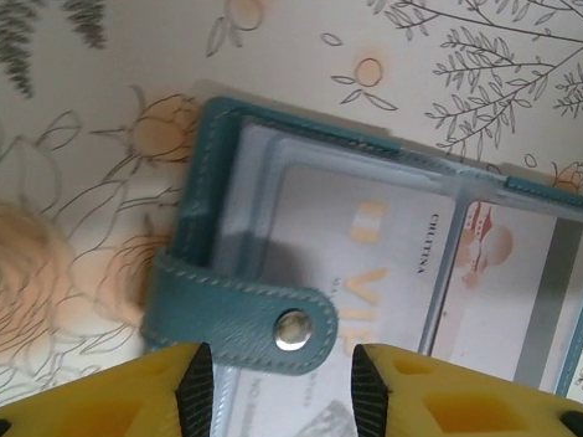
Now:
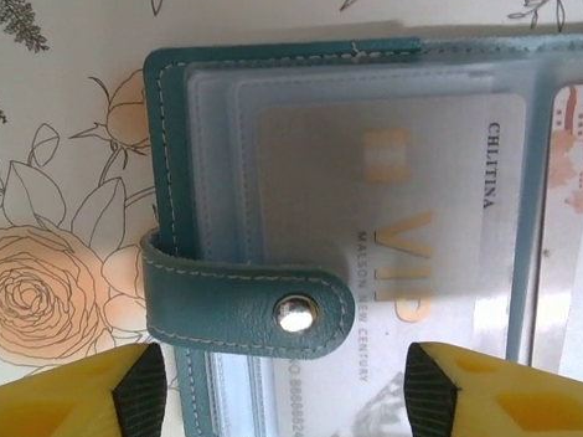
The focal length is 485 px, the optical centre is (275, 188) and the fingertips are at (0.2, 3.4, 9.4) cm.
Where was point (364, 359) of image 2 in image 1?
[311, 387]
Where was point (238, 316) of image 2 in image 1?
[244, 327]
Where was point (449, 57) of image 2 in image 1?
[414, 162]
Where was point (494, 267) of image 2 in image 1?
[414, 319]
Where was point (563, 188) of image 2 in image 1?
[463, 268]
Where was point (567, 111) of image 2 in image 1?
[474, 217]
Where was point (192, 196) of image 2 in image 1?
[217, 219]
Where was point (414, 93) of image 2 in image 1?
[394, 181]
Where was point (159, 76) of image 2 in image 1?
[218, 116]
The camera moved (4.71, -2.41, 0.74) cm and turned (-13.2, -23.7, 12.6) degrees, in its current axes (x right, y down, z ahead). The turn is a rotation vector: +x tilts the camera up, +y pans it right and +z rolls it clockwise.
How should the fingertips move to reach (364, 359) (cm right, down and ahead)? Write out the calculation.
Match in image 1: (311, 387)
Lens distortion: small
Corrected for the turn = (311, 387) rotated by (13.2, 23.7, -12.6) degrees = (557, 247)
Shift in x = 557 − 364 = 193 px
Pixels from centre = 557 − 275 = 282 px
Depth = (focal length × move right − pixels from centre × move ahead) ÷ shift = (485 × 4.71 − 282 × 0.74) ÷ 193 = (2284.35 − 208.68) ÷ 193 = 2075.67 ÷ 193 = 10.8 cm
Right of the camera = (x − centre x) × depth ÷ focal length = (364 − 275) × 10.8 ÷ 485 = 2.0 cm
Down from the camera = (y − centre y) × depth ÷ focal length = (359 − 188) × 10.8 ÷ 485 = 3.8 cm
Offset = (right, down, depth) − fingertips = (2.0, 3.8, 10.8) − (0.2, 3.4, 9.4) = (1.8, 0.4, 1.4) cm
Between the fingers? maybe
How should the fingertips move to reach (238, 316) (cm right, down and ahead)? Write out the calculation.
Match in image 1: (244, 327)
Lens distortion: small
Corrected for the turn = (244, 327) rotated by (13.2, 23.7, -12.6) degrees = (469, 197)
Shift in x = 469 − 238 = 231 px
Pixels from centre = 469 − 275 = 194 px
Depth = (focal length × move right − pixels from centre × move ahead) ÷ shift = (485 × 4.71 − 194 × 0.74) ÷ 231 = (2284.35 − 143.56) ÷ 231 = 2140.79 ÷ 231 = 9.3 cm
Right of the camera = (x − centre x) × depth ÷ focal length = (238 − 275) × 9.3 ÷ 485 = -0.7 cm
Down from the camera = (y − centre y) × depth ÷ focal length = (316 − 188) × 9.3 ÷ 485 = 2.5 cm
Offset = (right, down, depth) − fingertips = (-0.7, 2.5, 9.3) − (0.2, 3.4, 9.4) = (-0.9, -0.9, -0.1) cm
Between the fingers? yes
